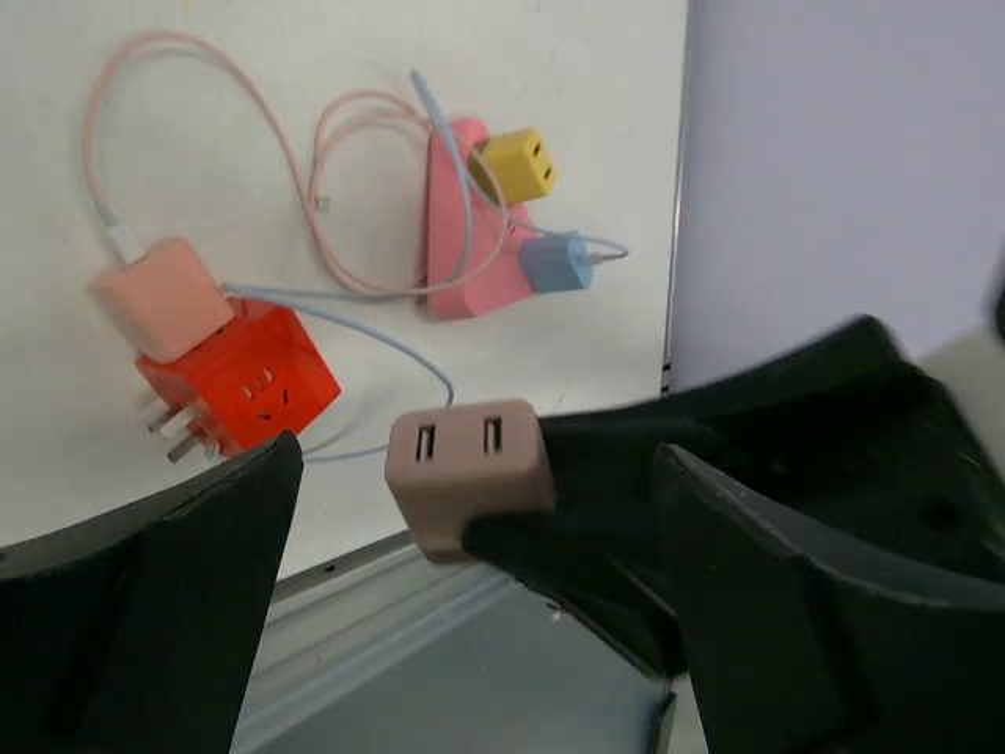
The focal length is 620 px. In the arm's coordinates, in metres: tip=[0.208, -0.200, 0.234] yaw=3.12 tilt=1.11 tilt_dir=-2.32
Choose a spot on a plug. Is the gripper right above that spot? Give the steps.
Plug: pixel (462, 464)
Going straight down, the gripper lands at: (417, 441)
Gap right in the picture ≈ 0.003 m
Gap up in the picture ≈ -0.005 m
Picture right, in the arm's axes = (cos(yaw), sin(yaw)) = (cos(3.12), sin(3.12)) = (-1.000, 0.022)
Picture up, in the arm's axes = (-sin(yaw), cos(yaw)) = (-0.022, -1.000)
Move = gap right * picture right + gap up * picture up = 0.003 * (-1.000, 0.022) + (-0.005) * (-0.022, -1.000) = (-0.003, 0.005) m
Target = tip + move = (0.208, -0.200) + (-0.003, 0.005) = (0.205, -0.195) m
Length of the move = sqrt((-0.003)^2 + 0.005^2) = 0.006 m
Lined up (within 0.02 m)? 0.006 < 0.02, so yes
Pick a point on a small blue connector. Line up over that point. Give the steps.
Small blue connector: pixel (556, 266)
Going straight down, the gripper lands at: (417, 441)
Gap right in the picture ≈ 0.275 m
Gap up in the picture ≈ 0.055 m
Picture right, in the arm's axes = (cos(yaw), sin(yaw)) = (cos(3.12), sin(3.12)) = (-1.000, 0.022)
Picture up, in the arm's axes = (-sin(yaw), cos(yaw)) = (-0.022, -1.000)
Move = gap right * picture right + gap up * picture up = 0.275 * (-1.000, 0.022) + 0.055 * (-0.022, -1.000) = (-0.276, -0.049) m
Target = tip + move = (0.208, -0.200) + (-0.276, -0.049) = (-0.068, -0.249) m
Length of the move = sqrt((-0.276)^2 + (-0.049)^2) = 0.280 m
Lined up already (within 0.02 m)? 0.280 >= 0.02, so no
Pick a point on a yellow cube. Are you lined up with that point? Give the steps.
Yellow cube: pixel (518, 157)
Going straight down, the gripper lands at: (417, 441)
Gap right in the picture ≈ 0.213 m
Gap up in the picture ≈ 0.120 m
Picture right, in the arm's axes = (cos(yaw), sin(yaw)) = (cos(3.12), sin(3.12)) = (-1.000, 0.022)
Picture up, in the arm's axes = (-sin(yaw), cos(yaw)) = (-0.022, -1.000)
Move = gap right * picture right + gap up * picture up = 0.213 * (-1.000, 0.022) + 0.120 * (-0.022, -1.000) = (-0.216, -0.115) m
Target = tip + move = (0.208, -0.200) + (-0.216, -0.115) = (-0.008, -0.315) m
Length of the move = sqrt((-0.216)^2 + (-0.115)^2) = 0.245 m
Lined up (within 0.02 m)? 0.245 >= 0.02, so no
